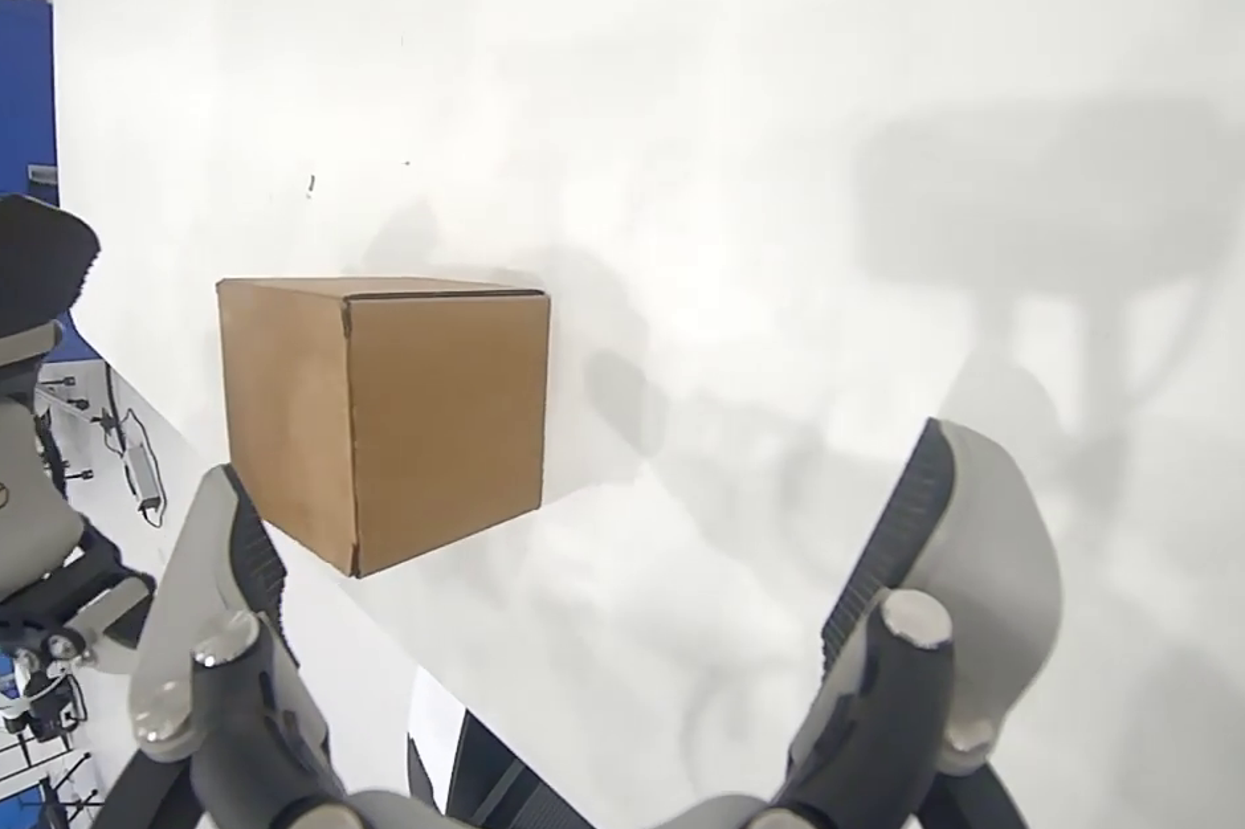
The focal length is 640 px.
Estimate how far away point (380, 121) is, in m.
0.266
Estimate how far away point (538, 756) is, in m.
0.268
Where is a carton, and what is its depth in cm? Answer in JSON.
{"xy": [384, 417], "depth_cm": 17.8}
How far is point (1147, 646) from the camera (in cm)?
13.4
